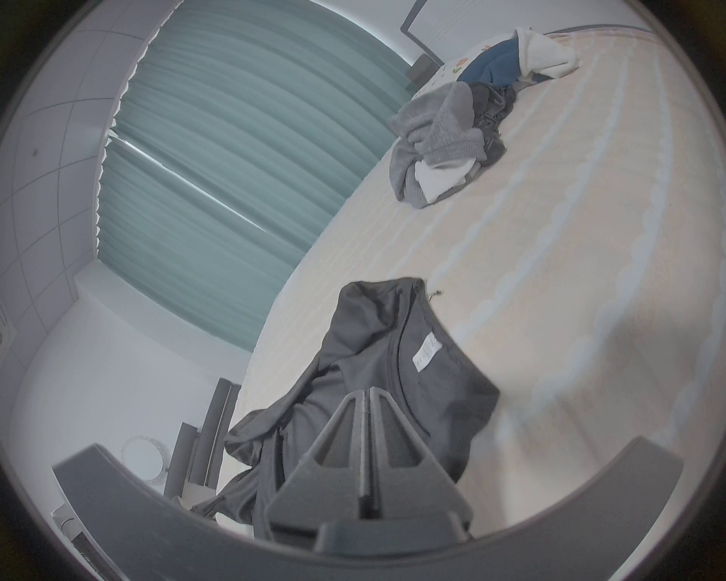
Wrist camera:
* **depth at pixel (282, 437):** 29cm
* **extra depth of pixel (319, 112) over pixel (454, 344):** 89cm
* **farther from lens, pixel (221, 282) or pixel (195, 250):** pixel (221, 282)
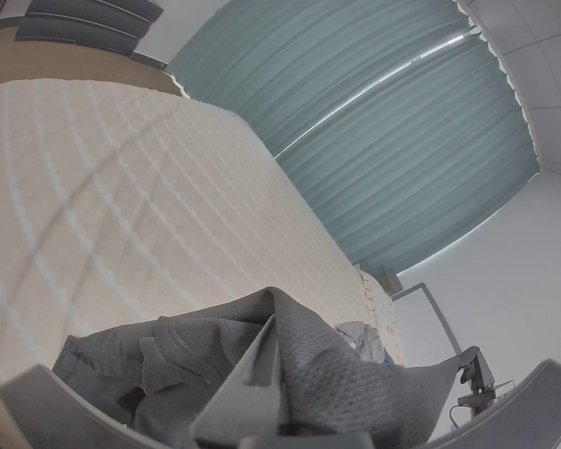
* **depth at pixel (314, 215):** 131cm
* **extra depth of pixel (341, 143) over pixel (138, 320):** 118cm
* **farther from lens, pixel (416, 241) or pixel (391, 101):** pixel (416, 241)
